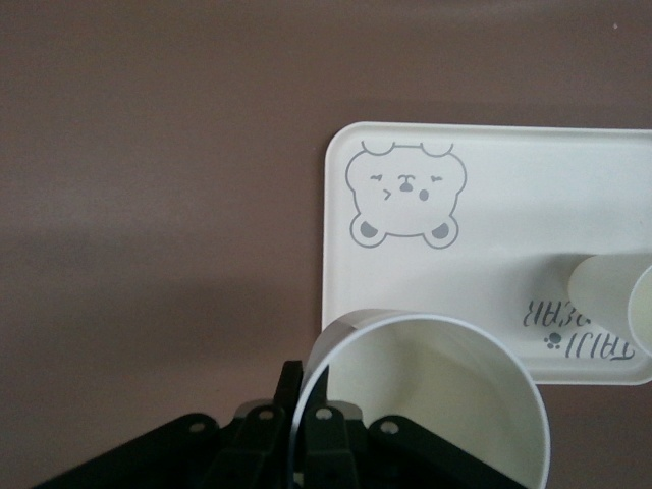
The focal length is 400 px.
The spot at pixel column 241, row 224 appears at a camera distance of 0.34 m.
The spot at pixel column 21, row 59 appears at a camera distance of 0.32 m.
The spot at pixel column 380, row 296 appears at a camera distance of 0.34 m.
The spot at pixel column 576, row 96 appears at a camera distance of 0.34 m.
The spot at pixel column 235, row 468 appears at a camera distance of 0.09 m.
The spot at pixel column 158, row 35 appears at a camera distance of 0.32 m.
